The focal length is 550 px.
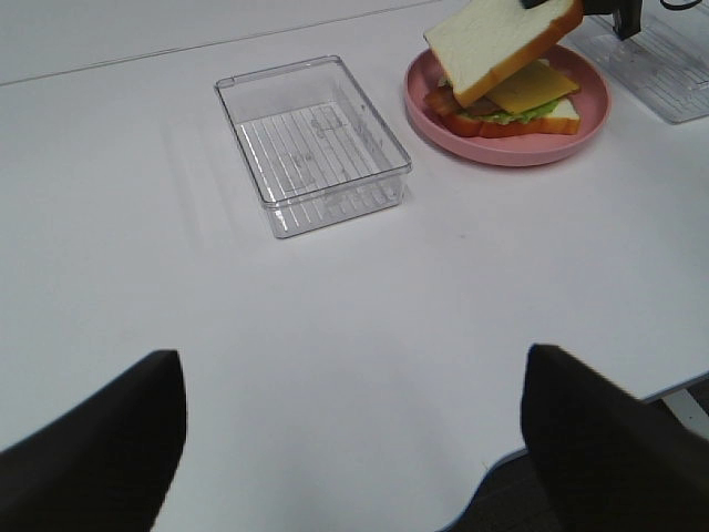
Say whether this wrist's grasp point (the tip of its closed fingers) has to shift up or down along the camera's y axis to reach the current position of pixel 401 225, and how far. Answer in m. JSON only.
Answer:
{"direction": "up", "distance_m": 0.046}

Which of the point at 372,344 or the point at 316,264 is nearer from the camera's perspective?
the point at 372,344

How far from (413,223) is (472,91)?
0.464 ft

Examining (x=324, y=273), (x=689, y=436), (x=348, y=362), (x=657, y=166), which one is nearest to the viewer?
(x=689, y=436)

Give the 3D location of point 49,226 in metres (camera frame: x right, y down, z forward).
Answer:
(-0.266, -0.013, 0.484)

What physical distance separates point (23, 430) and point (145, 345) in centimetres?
9.1

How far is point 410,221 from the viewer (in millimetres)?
487

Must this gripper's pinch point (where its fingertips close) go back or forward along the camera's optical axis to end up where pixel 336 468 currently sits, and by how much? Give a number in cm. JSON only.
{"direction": "forward", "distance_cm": 22.6}

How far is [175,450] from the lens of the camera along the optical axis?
11.4 cm

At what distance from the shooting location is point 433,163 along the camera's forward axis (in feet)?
1.764

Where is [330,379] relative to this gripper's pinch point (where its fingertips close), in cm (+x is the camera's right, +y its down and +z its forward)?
(-1.5, 6.6, 26.5)

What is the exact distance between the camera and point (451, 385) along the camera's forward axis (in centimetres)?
38.3

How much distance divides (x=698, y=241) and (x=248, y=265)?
38.1 cm

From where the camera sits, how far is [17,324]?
0.419 metres

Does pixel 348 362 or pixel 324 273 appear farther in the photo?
pixel 324 273

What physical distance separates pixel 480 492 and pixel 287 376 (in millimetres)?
154

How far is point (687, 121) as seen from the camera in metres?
0.576

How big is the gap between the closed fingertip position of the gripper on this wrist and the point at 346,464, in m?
0.252

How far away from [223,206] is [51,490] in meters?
0.441

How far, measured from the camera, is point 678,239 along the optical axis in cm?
47.0

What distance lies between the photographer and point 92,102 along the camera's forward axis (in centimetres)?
60.4

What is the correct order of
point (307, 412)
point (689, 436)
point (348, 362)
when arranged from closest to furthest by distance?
1. point (689, 436)
2. point (307, 412)
3. point (348, 362)

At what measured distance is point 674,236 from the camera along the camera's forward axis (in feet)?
1.553

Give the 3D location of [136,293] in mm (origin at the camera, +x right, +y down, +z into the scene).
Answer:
(-171, 41, 437)

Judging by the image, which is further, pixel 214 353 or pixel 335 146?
pixel 335 146

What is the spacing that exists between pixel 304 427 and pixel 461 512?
110 millimetres

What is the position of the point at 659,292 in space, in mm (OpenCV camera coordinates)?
(242, 40, 435)
